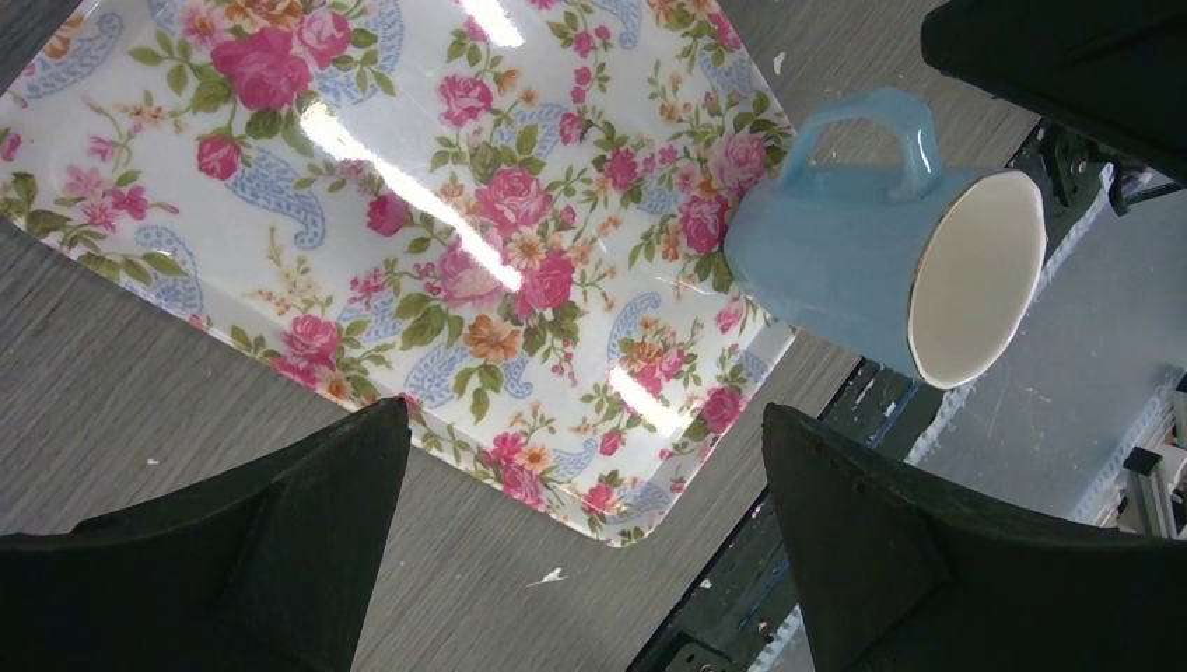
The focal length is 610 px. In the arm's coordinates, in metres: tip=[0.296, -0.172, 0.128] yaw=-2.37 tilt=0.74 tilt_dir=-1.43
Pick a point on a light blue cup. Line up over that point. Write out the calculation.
Light blue cup: at (883, 255)
Where the gripper would land: (455, 313)
Error right in the image: about 0.127 m
Error up in the image: about 0.027 m
Image right, in the arm's axes = (cos(yaw), sin(yaw)) = (cos(-2.37), sin(-2.37)) = (-0.717, -0.697)
Image up, in the arm's axes = (-sin(yaw), cos(yaw)) = (0.697, -0.717)
Move = error right * image right + error up * image up = 0.127 * (-0.717, -0.697) + 0.027 * (0.697, -0.717) = (-0.072, -0.108) m
New position = tip + move = (0.296, -0.172) + (-0.072, -0.108) = (0.224, -0.280) m
Length of the move = sqrt((-0.072)^2 + (-0.108)^2) = 0.130 m
Lined up before moving (within 0.02 m)? 0.130 >= 0.02, so no
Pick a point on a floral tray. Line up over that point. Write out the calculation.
Floral tray: at (413, 188)
Where the gripper would land: (455, 313)
Error right in the image: about -0.013 m
Error up in the image: about 0.049 m
Image right, in the arm's axes = (cos(yaw), sin(yaw)) = (cos(-2.37), sin(-2.37)) = (-0.717, -0.697)
Image up, in the arm's axes = (-sin(yaw), cos(yaw)) = (0.697, -0.717)
Move = error right * image right + error up * image up = -0.013 * (-0.717, -0.697) + 0.049 * (0.697, -0.717) = (0.043, -0.026) m
New position = tip + move = (0.296, -0.172) + (0.043, -0.026) = (0.339, -0.198) m
Length of the move = sqrt(0.043^2 + (-0.026)^2) = 0.050 m
Lined up before moving (within 0.02 m)? 0.050 >= 0.02, so no
